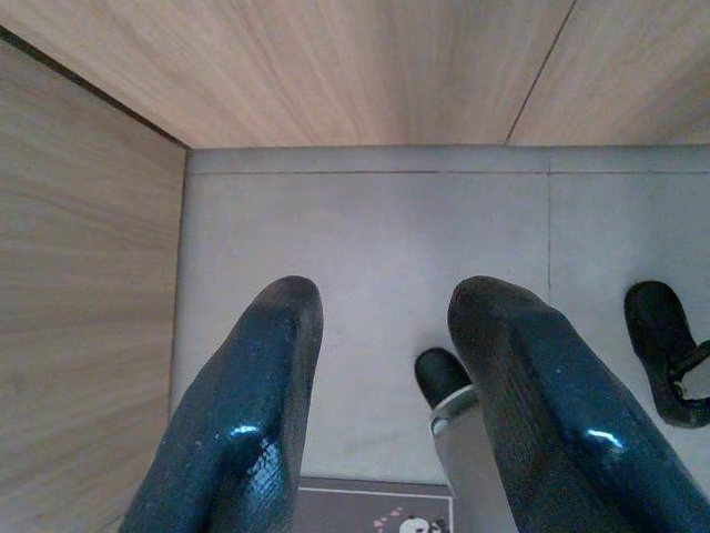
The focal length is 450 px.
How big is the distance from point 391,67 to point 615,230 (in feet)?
1.346

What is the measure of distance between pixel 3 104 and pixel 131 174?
17.5 centimetres

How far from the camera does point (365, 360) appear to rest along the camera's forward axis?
2.125ft

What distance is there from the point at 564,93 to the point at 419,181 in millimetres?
242

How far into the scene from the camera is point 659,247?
607 mm

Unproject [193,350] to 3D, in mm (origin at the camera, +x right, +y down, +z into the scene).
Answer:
(-248, 129, 673)

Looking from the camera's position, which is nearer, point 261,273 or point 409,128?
point 409,128

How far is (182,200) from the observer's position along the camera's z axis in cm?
69.0

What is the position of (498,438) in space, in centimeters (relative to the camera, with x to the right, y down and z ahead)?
(2.5, 3.0, 7.8)

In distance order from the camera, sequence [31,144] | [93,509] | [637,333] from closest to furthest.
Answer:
[31,144] < [93,509] < [637,333]

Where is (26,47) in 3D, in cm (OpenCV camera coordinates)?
(-28.8, -18.8, 38.8)

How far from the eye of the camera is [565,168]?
0.628 metres

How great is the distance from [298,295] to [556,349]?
44mm

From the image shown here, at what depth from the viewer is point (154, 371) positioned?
0.617 meters

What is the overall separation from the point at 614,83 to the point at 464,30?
0.588ft

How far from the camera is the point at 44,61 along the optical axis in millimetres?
407

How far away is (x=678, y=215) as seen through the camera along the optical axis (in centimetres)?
60.6

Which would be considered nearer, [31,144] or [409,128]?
[31,144]

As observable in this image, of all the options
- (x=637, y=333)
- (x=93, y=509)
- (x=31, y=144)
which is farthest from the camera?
(x=637, y=333)

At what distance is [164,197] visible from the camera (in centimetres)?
63.3

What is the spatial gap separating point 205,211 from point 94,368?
28.2cm

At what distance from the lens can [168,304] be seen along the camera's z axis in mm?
652

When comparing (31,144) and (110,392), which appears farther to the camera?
(110,392)
